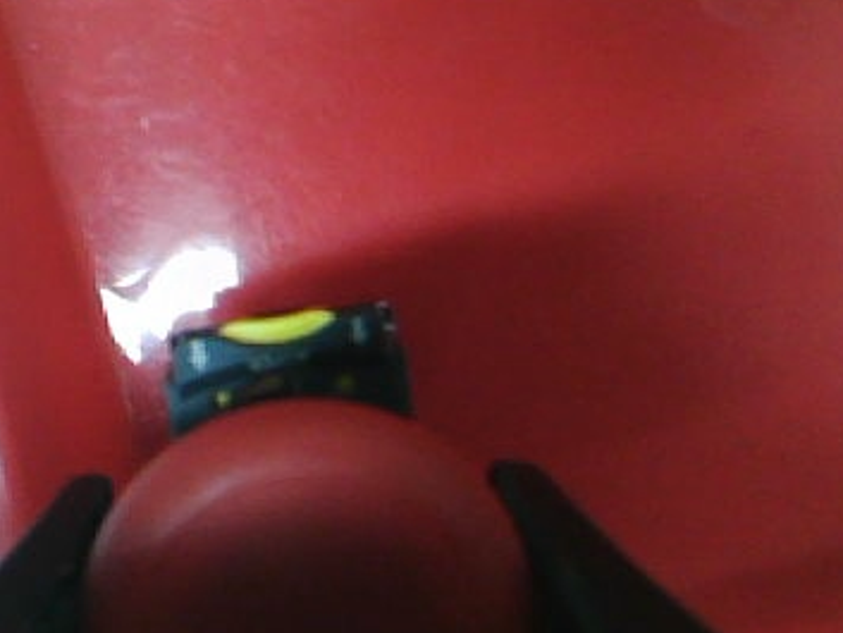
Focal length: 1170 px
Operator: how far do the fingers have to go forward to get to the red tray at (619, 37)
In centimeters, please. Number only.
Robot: 8.6
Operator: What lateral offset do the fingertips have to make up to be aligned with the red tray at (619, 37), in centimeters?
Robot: 4.7 to the right
